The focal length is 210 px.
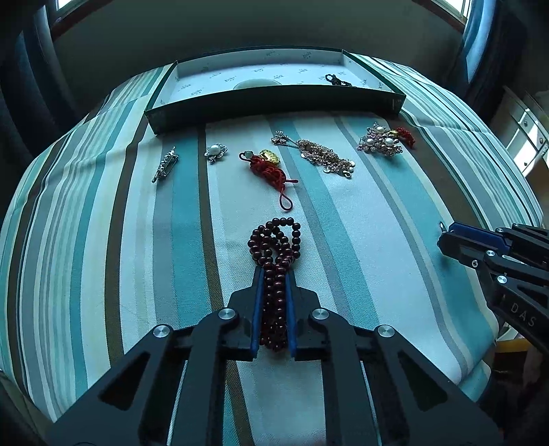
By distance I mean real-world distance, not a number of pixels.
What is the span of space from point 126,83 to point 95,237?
0.532 meters

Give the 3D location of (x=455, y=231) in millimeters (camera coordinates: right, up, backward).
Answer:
(149, -7, -126)

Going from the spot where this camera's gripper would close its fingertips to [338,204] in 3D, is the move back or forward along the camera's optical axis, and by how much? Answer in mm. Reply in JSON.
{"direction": "forward", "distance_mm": 32}

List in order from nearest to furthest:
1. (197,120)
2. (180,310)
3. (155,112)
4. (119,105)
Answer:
1. (180,310)
2. (155,112)
3. (197,120)
4. (119,105)

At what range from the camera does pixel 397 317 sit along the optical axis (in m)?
0.118

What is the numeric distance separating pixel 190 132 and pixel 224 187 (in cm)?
9.7

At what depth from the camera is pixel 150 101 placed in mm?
192

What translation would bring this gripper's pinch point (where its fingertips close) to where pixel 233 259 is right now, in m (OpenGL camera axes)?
(-0.027, 0.010, -0.009)

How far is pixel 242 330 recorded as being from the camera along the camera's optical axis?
70 mm

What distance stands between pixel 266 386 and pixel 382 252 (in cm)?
12.3

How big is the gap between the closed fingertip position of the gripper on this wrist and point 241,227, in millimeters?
45

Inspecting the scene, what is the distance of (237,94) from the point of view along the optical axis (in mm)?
192

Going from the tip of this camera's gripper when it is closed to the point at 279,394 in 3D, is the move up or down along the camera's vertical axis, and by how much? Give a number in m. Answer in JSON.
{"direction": "down", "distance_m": 0.068}

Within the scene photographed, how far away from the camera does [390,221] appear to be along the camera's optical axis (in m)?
0.156

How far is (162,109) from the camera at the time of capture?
7.16 inches

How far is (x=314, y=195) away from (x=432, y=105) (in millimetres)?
383

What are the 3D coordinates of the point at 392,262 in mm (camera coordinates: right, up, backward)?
(88, -30, -138)

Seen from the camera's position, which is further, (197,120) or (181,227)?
(197,120)

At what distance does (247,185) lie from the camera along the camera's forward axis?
17.0 cm

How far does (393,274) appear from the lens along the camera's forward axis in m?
0.134

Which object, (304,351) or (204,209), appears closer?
(304,351)

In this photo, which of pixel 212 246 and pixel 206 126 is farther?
pixel 206 126

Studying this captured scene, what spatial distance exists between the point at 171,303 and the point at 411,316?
0.553 feet

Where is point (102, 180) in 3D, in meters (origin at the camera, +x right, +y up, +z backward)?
(-0.196, 0.047, -0.177)

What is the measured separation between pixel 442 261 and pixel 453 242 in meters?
0.029

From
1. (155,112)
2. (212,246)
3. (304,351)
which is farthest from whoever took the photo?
(155,112)

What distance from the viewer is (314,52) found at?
31.6 centimetres
